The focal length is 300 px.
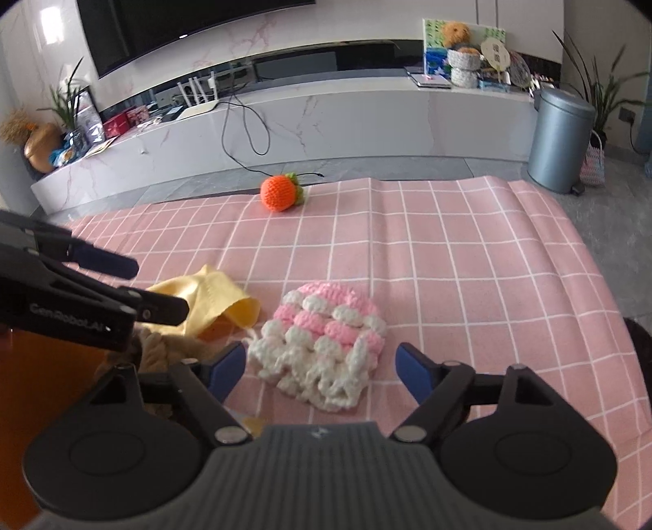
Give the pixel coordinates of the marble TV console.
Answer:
[326, 118]

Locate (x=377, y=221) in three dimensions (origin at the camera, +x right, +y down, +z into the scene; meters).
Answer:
(0.058, -0.055, 0.313)

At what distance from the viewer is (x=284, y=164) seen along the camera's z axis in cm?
128.8

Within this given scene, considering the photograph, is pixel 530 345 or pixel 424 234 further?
pixel 424 234

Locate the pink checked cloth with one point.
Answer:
[469,265]

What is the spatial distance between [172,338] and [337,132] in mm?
1164

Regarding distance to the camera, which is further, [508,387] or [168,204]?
[168,204]

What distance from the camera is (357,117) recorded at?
1.105 m

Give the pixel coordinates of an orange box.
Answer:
[45,367]

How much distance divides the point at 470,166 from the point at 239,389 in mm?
1244

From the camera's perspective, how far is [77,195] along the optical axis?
152.0cm

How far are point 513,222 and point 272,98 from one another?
1146 millimetres

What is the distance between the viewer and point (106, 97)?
4.160 ft

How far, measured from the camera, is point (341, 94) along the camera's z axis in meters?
1.044

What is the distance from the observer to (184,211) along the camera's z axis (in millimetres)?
393

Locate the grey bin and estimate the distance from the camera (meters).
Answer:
(560, 139), 0.802 meters

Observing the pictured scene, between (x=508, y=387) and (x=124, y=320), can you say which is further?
(x=124, y=320)

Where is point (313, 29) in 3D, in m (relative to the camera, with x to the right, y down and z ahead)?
(-0.039, -1.082, 1.028)

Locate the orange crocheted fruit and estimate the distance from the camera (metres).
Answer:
(279, 194), 0.327 metres

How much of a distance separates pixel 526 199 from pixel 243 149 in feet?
4.001

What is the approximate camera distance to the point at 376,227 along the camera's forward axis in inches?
12.12

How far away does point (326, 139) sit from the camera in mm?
1197
